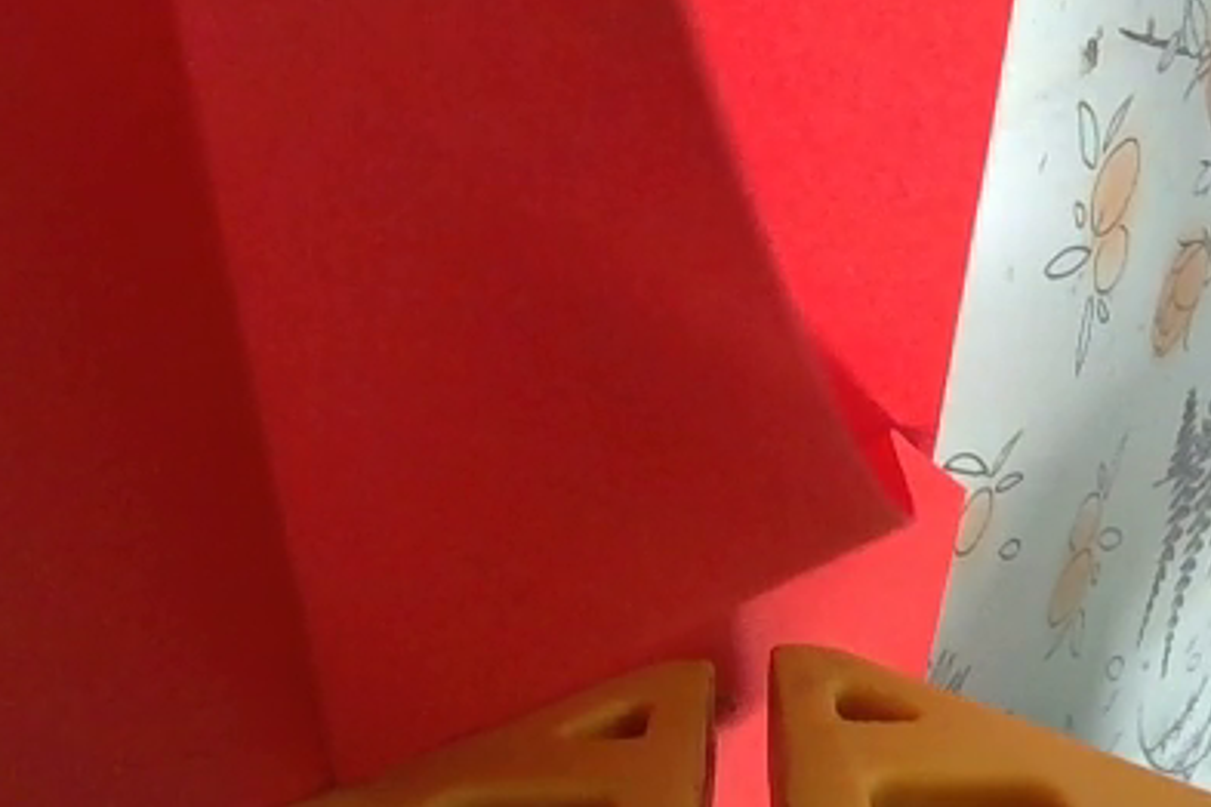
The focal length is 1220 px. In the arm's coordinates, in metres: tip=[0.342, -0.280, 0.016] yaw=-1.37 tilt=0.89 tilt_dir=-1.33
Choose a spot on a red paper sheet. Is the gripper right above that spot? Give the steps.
Red paper sheet: at (29, 682)
Where the gripper would land: (671, 670)
Gap right in the image ≈ -0.042 m
Gap up in the image ≈ 0.028 m
Image right, in the arm's axes = (cos(yaw), sin(yaw)) = (cos(-1.37), sin(-1.37)) = (0.199, -0.980)
Image up, in the arm's axes = (-sin(yaw), cos(yaw)) = (0.980, 0.199)
Move = gap right * image right + gap up * image up = -0.042 * (0.199, -0.980) + 0.028 * (0.980, 0.199) = (0.019, 0.047) m
New position = tip + move = (0.342, -0.280) + (0.019, 0.047) = (0.361, -0.233) m
Distance to move = sqrt(0.019^2 + 0.047^2) = 0.051 m
Lined up (within 0.02 m)? 0.051 >= 0.02, so no
